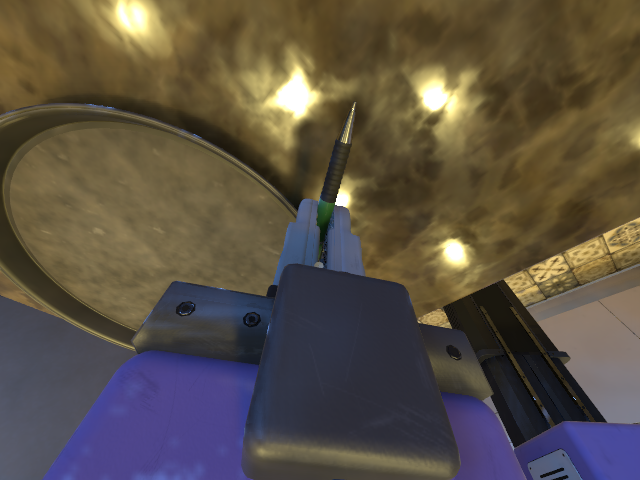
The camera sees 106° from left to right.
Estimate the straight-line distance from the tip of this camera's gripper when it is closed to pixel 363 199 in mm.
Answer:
69

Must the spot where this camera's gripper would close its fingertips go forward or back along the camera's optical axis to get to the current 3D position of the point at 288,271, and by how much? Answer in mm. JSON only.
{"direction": "back", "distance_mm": 104}

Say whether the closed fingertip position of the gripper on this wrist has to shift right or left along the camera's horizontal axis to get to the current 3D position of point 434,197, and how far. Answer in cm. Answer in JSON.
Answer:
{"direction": "right", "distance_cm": 9.8}

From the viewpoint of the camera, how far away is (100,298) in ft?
1.002

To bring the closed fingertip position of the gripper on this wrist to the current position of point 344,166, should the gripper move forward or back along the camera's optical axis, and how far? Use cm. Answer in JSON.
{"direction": "back", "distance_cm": 3.0}

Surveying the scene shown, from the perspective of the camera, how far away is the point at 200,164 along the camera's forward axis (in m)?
0.192

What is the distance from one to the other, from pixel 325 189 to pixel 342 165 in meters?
0.017

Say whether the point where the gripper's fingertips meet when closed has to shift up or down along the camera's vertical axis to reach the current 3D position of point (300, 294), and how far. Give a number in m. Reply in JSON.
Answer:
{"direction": "down", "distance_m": 0.024}

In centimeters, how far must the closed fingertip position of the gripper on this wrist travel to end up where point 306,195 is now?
6.0

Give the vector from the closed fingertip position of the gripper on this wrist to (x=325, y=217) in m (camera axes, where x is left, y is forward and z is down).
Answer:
(-0.002, -0.013, -0.001)

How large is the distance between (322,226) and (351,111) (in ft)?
0.213

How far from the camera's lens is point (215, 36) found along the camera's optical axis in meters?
0.147

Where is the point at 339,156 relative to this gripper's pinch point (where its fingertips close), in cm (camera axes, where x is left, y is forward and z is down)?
(-0.9, -3.5, -3.0)

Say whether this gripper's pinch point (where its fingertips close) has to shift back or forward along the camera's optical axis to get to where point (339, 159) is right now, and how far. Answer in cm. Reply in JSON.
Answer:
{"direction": "back", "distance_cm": 3.4}

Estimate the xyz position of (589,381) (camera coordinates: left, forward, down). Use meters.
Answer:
(-1.483, 1.315, 0.779)

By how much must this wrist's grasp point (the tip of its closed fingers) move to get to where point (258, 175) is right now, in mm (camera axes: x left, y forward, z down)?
(46, 17, -34)

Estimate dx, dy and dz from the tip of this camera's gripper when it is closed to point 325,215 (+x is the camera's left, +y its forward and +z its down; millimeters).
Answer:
(-2, -14, -2)

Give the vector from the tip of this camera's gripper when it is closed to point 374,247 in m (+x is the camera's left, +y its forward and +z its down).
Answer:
(-0.055, 0.085, 0.021)

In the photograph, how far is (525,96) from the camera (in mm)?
160
